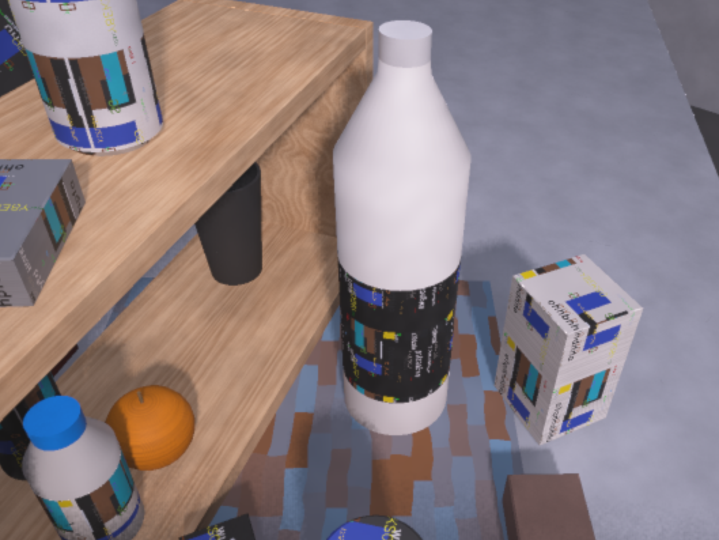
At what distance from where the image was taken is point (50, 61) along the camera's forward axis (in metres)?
0.372

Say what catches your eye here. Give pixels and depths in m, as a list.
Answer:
- bottle (80,478): 0.411 m

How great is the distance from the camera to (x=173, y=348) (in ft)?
1.987

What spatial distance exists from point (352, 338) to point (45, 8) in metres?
0.274

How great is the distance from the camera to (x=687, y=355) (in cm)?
61.0

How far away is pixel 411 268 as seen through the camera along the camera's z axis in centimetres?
43.7

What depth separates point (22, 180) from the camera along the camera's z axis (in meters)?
0.341

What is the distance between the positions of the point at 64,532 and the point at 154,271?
325mm

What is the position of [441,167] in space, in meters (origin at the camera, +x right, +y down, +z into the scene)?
(0.049, -0.061, 0.403)

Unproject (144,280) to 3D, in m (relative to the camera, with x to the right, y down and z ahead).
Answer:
(-0.213, 0.011, 0.704)

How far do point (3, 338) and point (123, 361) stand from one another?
308mm

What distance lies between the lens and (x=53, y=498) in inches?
16.30

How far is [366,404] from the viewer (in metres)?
0.534

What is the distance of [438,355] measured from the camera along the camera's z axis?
0.504m
